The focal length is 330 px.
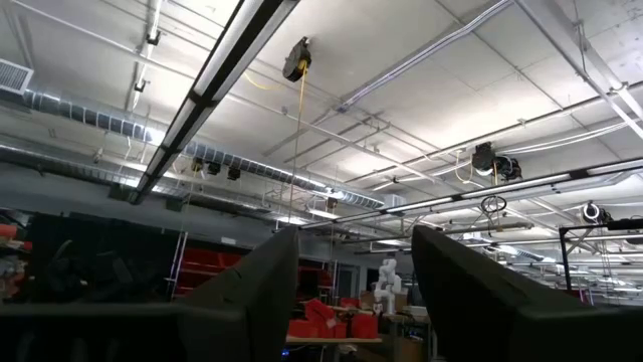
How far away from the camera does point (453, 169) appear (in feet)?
13.471

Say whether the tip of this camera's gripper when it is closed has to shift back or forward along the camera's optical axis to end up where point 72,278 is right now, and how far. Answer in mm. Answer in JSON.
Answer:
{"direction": "forward", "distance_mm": 523}

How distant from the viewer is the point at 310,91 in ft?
8.997

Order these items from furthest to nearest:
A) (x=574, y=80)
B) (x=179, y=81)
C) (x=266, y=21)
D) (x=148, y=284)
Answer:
(x=179, y=81)
(x=574, y=80)
(x=266, y=21)
(x=148, y=284)

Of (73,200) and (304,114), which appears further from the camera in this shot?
(73,200)

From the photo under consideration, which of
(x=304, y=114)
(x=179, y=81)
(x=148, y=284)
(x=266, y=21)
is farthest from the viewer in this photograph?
(x=304, y=114)

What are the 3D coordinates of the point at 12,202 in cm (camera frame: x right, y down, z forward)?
(-388.1, 25.3, 401.5)

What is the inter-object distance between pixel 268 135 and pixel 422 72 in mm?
1826

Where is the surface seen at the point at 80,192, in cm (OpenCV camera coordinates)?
(-329.1, 13.8, 436.6)

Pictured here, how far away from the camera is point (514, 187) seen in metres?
3.408

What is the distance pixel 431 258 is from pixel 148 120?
12.484 ft

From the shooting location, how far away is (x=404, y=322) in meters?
3.506

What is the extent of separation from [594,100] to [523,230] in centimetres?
289.5

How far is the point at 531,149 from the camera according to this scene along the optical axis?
10.453 feet

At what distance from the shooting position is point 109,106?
323.9cm

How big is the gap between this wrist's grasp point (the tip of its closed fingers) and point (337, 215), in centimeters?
515.7

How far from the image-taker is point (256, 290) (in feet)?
0.208

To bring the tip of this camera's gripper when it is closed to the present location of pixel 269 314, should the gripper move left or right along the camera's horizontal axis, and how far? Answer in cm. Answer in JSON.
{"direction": "left", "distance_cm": 2.2}

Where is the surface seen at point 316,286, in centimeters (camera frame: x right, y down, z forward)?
(-8.0, 143.3, 448.3)

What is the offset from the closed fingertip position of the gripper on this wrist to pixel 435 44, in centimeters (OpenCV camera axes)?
(70.1, -88.6, 192.5)

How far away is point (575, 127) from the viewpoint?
9.016 ft

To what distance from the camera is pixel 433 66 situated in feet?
7.531

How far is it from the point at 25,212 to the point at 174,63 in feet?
10.441

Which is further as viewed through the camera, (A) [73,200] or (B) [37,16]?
(A) [73,200]

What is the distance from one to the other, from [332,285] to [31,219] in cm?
392.4

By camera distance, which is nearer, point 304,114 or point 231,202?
point 304,114

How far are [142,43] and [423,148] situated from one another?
110.14 inches
